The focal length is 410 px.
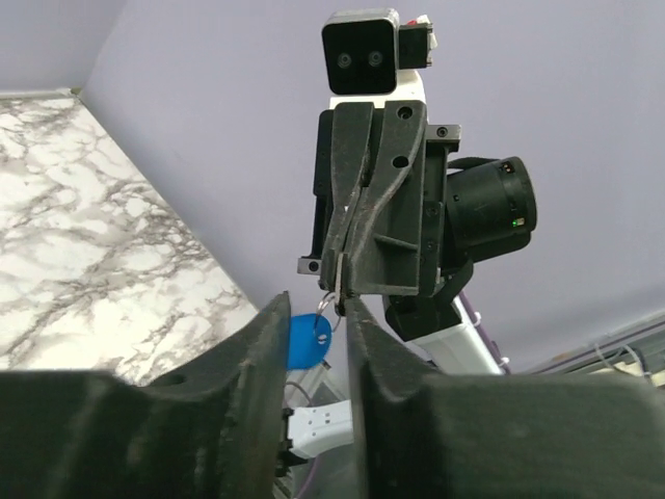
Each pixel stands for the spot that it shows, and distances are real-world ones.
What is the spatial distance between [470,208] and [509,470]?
0.28 m

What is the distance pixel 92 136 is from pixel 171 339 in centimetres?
46.3

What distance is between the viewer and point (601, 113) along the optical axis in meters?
0.58

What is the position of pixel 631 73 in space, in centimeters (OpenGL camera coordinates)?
(40.9, 25.0, -55.6)

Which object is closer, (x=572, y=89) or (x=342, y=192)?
(x=342, y=192)

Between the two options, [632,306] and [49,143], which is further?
[49,143]

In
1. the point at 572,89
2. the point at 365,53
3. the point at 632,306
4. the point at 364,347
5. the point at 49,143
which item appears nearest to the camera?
the point at 364,347

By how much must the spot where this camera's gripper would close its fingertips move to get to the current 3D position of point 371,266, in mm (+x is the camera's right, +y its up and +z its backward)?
(21, 14, -19)

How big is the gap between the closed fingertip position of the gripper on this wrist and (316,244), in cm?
9.5

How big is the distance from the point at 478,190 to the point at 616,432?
28.3 centimetres

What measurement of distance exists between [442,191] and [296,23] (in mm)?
597

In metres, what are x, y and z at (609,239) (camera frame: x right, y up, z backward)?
(0.439, 0.024, -0.644)

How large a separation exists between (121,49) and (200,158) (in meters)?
0.27

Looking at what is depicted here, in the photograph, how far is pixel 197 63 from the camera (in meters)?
0.78

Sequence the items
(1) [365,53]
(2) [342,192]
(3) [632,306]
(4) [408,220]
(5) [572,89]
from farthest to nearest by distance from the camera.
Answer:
(3) [632,306] > (5) [572,89] > (1) [365,53] > (4) [408,220] > (2) [342,192]

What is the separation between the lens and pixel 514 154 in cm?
64.5

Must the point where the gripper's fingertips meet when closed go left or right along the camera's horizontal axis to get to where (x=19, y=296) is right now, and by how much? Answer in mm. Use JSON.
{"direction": "left", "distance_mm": 452}

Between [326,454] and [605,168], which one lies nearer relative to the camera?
[605,168]

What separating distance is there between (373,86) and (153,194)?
0.75m

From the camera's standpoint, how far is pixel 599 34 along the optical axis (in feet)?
1.81

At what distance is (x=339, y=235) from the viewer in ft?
0.51

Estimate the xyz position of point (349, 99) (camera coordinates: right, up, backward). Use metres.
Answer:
(0.009, 0.096, -0.251)

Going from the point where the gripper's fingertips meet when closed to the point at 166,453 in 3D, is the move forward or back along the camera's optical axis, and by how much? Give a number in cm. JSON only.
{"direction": "back", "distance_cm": 9.9}

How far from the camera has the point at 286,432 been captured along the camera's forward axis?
602 millimetres

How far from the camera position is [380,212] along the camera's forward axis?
0.609ft

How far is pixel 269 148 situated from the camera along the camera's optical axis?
798 millimetres

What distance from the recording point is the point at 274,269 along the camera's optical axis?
0.90 metres
